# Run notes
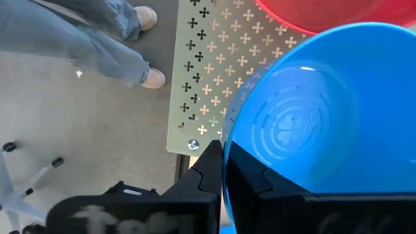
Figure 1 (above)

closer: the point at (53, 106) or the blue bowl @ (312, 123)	the blue bowl @ (312, 123)
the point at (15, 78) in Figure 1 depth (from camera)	52.4 in
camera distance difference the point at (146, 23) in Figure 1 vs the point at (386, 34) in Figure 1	37.6 in
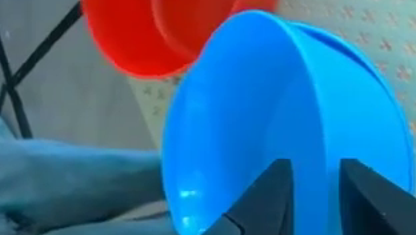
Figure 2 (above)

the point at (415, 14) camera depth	7.1 in
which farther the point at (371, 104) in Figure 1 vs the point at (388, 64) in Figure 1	the point at (371, 104) in Figure 1
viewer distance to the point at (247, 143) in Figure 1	5.3 in
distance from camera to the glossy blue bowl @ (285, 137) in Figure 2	7.5 in
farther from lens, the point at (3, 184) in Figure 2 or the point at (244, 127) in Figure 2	the point at (3, 184) in Figure 2
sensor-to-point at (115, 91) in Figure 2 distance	71.8 in
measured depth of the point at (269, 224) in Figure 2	2.8 in
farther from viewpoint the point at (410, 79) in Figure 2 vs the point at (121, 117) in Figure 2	the point at (121, 117) in Figure 2
